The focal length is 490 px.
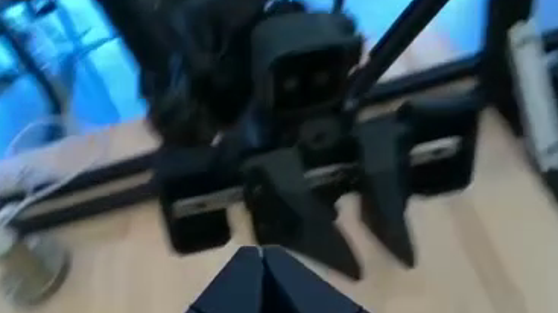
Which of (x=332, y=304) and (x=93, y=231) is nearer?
(x=332, y=304)

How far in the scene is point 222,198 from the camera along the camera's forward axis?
276 mm

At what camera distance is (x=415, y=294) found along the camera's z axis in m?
0.499

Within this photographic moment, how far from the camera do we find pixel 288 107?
0.938ft

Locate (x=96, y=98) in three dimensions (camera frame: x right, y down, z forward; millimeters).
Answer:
(-857, -276, 2234)

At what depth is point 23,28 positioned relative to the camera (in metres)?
2.211

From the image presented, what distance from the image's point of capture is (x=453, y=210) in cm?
55.1

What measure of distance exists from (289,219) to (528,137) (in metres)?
0.425

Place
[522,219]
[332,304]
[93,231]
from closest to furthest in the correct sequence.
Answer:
[332,304]
[522,219]
[93,231]

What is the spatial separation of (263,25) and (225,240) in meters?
0.126

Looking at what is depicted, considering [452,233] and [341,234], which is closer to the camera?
[341,234]

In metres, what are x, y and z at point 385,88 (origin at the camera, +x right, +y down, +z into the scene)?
(0.134, -0.086, 0.662)

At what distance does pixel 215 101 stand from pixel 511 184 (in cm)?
36.8

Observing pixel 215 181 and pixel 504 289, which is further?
pixel 504 289

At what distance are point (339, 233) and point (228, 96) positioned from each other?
14.5cm

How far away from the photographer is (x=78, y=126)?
6.964 feet

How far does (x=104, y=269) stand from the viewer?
60.0 cm

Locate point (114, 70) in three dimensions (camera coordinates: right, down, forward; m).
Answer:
(-0.800, -0.419, 2.334)

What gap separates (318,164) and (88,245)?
46.0 cm

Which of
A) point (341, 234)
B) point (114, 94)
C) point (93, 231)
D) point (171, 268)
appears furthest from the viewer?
point (114, 94)

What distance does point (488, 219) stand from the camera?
536mm

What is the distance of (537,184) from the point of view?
0.549 m

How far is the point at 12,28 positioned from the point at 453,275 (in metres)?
2.168
